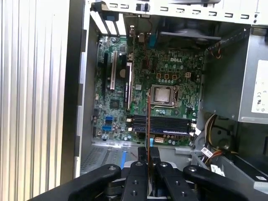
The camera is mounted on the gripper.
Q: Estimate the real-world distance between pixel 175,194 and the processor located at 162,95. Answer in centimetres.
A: ~31.8 centimetres.
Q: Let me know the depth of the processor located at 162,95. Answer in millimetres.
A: ~385 millimetres.
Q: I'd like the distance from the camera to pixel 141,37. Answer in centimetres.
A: ~35.4 centimetres.
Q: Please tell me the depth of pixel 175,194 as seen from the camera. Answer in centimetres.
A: ~7.6 centimetres.
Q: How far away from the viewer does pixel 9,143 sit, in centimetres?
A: ~41.7 centimetres.
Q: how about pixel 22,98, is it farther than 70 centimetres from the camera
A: Nope.
